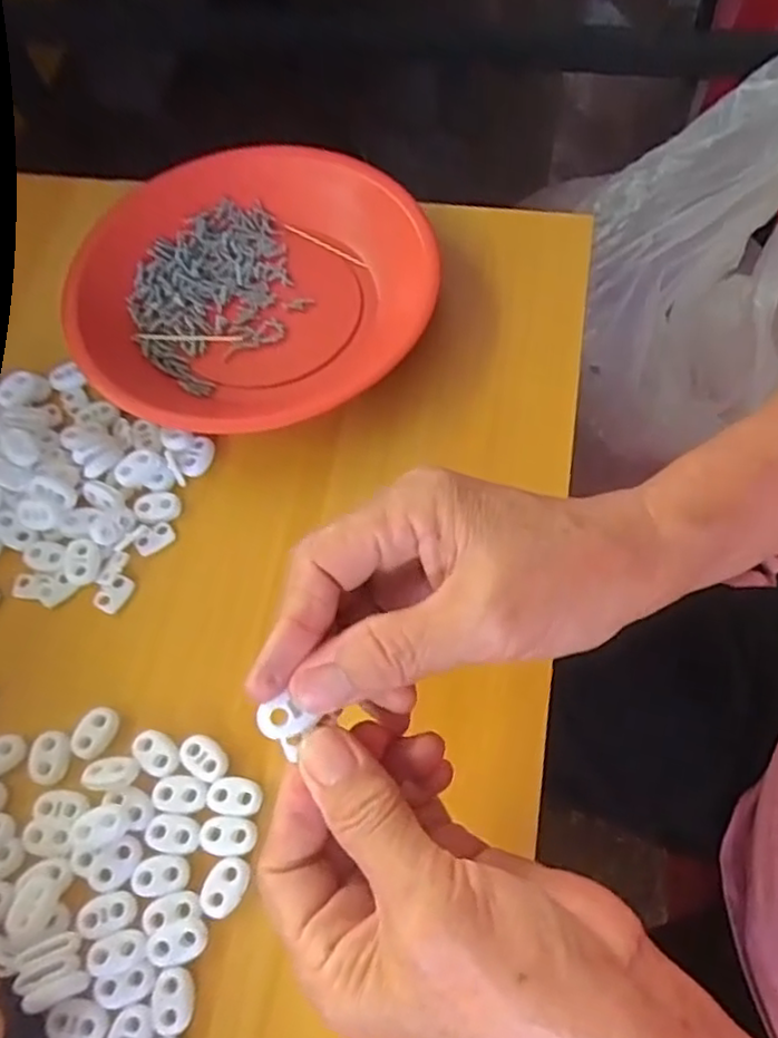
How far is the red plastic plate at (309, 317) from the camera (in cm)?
41.0
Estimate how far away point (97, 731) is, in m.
0.317
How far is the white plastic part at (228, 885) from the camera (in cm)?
29.3
